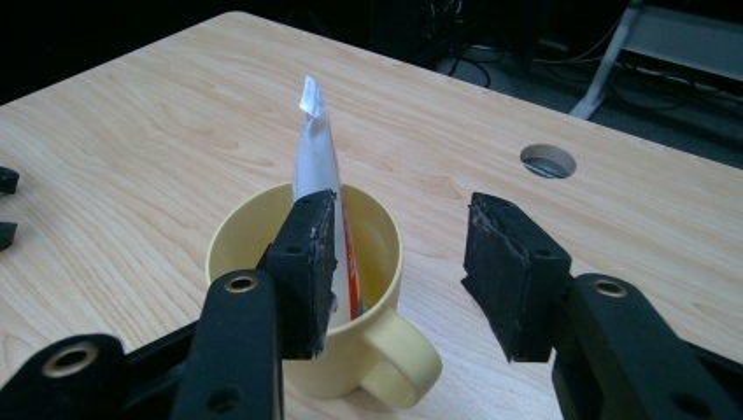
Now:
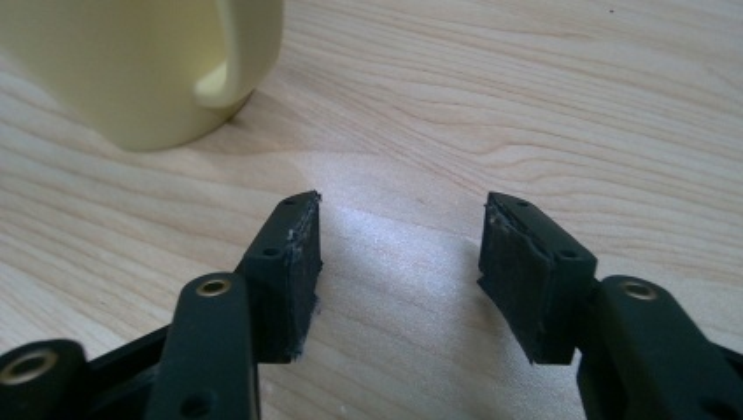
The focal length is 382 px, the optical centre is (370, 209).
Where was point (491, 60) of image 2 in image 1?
hidden
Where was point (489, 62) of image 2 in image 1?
hidden
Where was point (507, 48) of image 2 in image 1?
hidden
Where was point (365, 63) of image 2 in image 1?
[452, 343]
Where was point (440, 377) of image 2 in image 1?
out of view
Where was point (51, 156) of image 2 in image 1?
hidden
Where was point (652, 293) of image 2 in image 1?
on the gripper
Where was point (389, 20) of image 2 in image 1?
[469, 305]
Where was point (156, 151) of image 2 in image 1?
[323, 397]
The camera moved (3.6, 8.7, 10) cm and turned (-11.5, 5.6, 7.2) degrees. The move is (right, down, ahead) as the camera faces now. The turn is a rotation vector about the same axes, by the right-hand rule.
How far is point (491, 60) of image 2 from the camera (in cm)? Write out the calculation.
Match in image 1: hidden, so can't triangulate
Depth by eye ≈ 15.2 cm
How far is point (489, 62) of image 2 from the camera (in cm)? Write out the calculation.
Match in image 1: hidden, so can't triangulate
Depth by eye ≈ 15.2 cm
